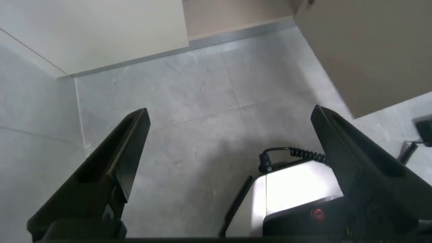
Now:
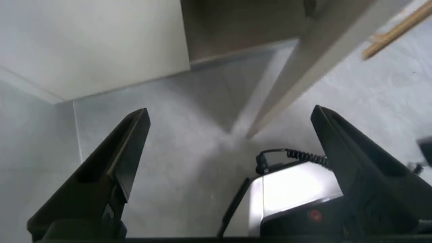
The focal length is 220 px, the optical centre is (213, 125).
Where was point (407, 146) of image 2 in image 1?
[403, 125]
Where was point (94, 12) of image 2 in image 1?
out of view
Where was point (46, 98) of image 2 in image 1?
[49, 71]
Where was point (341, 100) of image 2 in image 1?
hidden
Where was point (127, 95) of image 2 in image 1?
[128, 73]
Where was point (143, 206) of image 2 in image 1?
[142, 179]
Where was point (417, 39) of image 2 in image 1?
hidden
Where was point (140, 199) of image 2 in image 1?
[139, 173]
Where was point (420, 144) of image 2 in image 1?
[416, 123]
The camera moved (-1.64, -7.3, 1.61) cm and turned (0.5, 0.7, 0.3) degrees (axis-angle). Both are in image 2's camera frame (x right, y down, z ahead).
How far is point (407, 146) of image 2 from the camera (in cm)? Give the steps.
In image 1: (403, 125)
Lens distortion: too large to triangulate
Estimated depth ≈ 78.6 cm
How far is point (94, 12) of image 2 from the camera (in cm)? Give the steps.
In image 1: out of view, so can't triangulate
Estimated depth ≈ 39.0 cm
